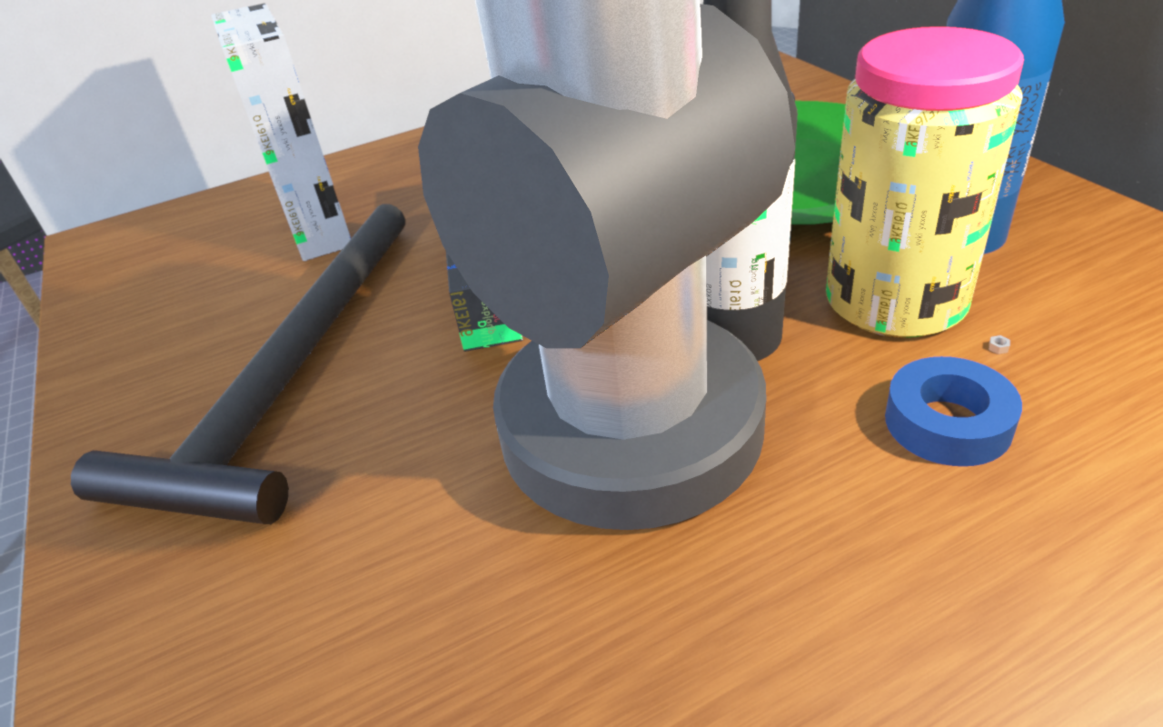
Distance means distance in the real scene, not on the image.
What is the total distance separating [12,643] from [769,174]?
49.37 inches

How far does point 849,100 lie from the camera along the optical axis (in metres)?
0.416

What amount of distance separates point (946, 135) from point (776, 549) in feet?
0.692

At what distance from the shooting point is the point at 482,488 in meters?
0.415

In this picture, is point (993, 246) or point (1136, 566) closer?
point (1136, 566)

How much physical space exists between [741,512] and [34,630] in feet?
1.093

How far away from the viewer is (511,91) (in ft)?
0.919

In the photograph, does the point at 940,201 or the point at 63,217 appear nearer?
the point at 940,201

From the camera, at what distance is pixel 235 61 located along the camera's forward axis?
51.5 centimetres

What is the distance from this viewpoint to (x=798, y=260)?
543 millimetres

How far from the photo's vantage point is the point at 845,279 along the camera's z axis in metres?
0.466

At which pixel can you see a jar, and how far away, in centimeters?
(919,176), 40.2 centimeters

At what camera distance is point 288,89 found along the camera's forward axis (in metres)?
0.537

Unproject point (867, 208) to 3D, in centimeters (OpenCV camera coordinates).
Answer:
(15.1, -8.2, 42.9)

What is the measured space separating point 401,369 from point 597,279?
244 mm

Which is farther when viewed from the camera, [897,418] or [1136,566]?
[897,418]

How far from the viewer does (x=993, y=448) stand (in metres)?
0.388

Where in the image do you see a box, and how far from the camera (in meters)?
(283, 127), 0.549 meters

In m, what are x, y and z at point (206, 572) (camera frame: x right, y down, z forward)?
(-0.180, 0.101, 0.391)
